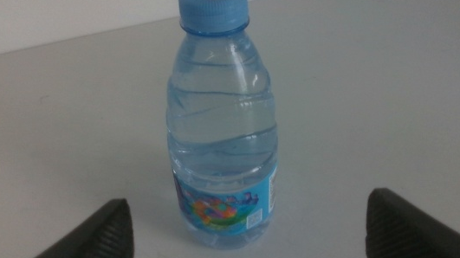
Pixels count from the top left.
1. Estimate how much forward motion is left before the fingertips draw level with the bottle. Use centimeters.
8.1 centimeters
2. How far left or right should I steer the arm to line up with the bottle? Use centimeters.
left by 0.6 centimeters
